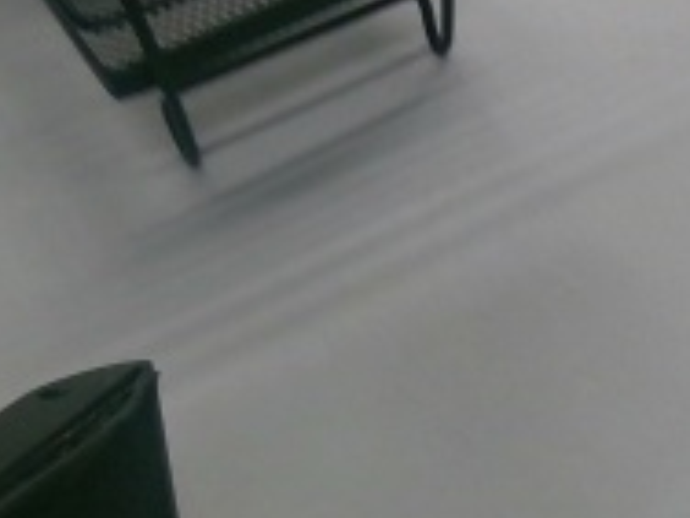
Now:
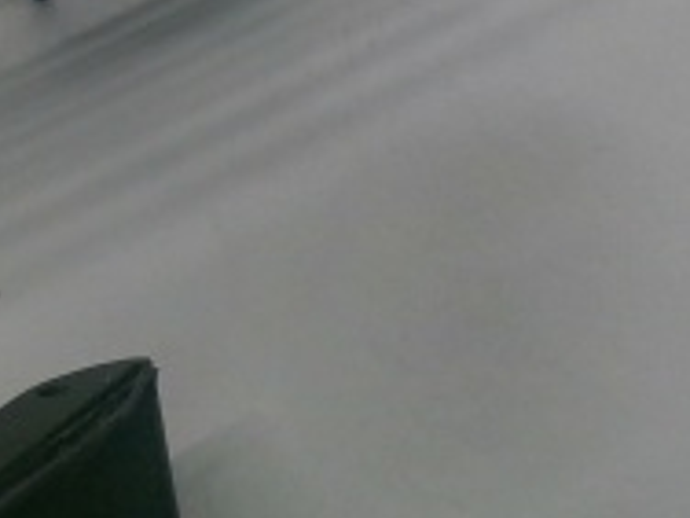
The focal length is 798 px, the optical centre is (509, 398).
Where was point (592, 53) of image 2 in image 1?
[617, 210]
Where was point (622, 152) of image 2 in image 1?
[640, 286]
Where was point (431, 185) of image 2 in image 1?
[491, 310]
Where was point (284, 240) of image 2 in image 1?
[378, 351]
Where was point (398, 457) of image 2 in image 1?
out of view
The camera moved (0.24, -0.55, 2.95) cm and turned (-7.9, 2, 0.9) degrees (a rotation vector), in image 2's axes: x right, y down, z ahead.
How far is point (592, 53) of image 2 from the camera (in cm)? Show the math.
Match in image 1: (617, 210)
Lens distortion: small
Without the rotation = (617, 210) rotated by (7.9, -2, -0.9) degrees = (589, 89)
Shift in y = 89 - 53 = 36 px
Pixels from centre = 89 - 398 = -309 px
Depth = (focal length * move down - pixels from centre * move ahead) / shift = (798 * (-0.55) - (-309) * 2.95) / 36 = (-438.9 - (-911.55)) / 36 = 472.65 / 36 = 13.1 cm
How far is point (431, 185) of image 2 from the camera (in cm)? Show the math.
Match in image 1: (491, 310)
Lens distortion: small
Without the rotation = (491, 310) rotated by (7.9, -2, -0.9) degrees = (460, 196)
Shift in x = 460 - 431 = 29 px
Pixels from centre = 460 - 509 = -49 px
Depth = (focal length * move right - pixels from centre * move ahead) / shift = (798 * 0.24 - (-49) * 2.95) / 29 = (191.52 - (-144.55)) / 29 = 336.07 / 29 = 11.6 cm
